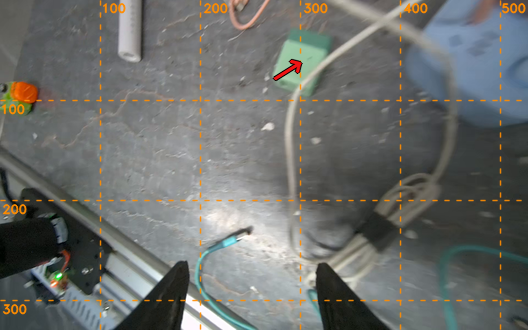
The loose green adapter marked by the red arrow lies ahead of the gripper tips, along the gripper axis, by 5in.
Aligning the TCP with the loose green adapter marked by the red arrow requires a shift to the right.
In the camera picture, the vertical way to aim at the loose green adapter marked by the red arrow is up.
